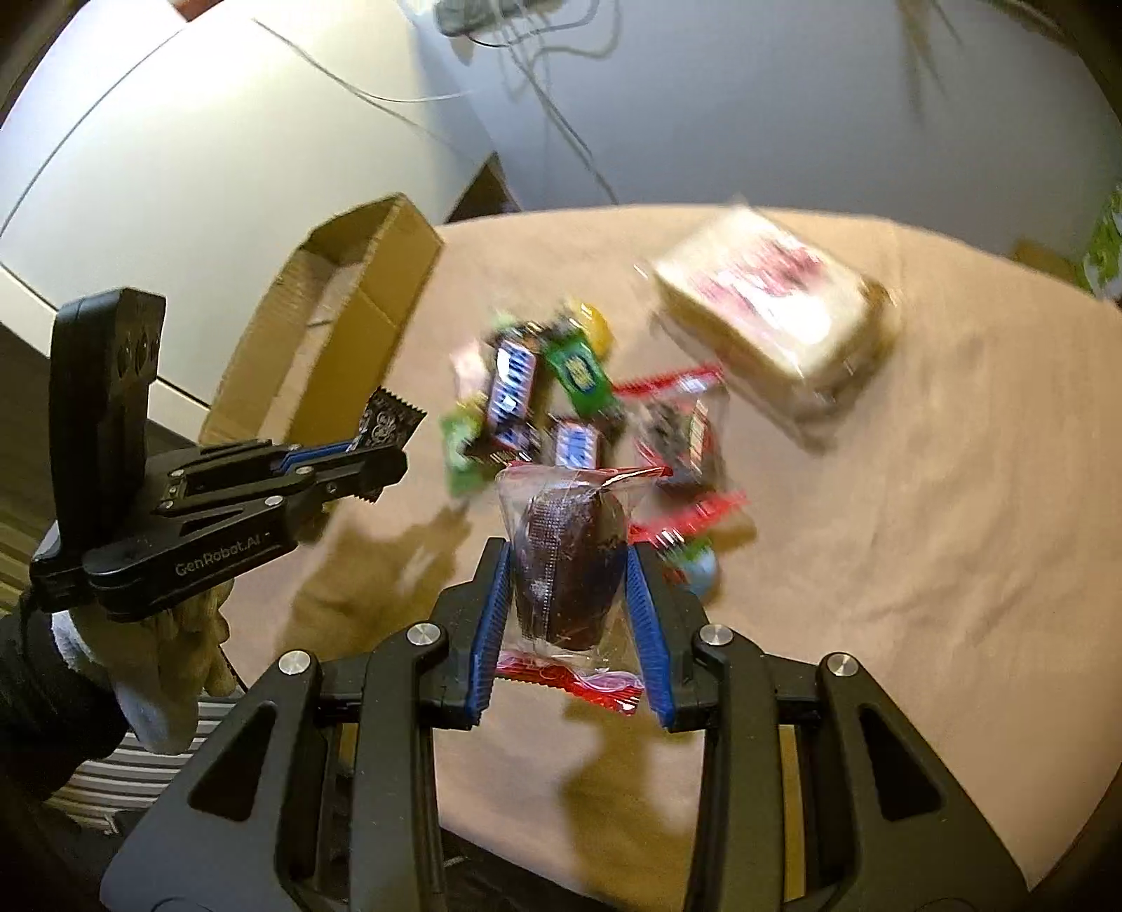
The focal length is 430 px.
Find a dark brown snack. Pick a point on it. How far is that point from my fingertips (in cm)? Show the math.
Where the fingertips would meet: at (565, 563), depth ≈ 12.9 cm
Dark brown snack: at (570, 539), depth ≈ 11.0 cm
Forward = object depth − fingertip depth = 11.0 − 12.9 = -1.9 cm
Right of the fingertips ≈ 0.1 cm
Down from the fingertips ≈ -1.2 cm
Straight-line distance = √(forward² + right² + down²) = √((-1.9)² + 0.1² + (-1.2)²) = 2.2 cm
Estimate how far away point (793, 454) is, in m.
0.177
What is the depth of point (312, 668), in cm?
6.2
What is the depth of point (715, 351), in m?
0.206
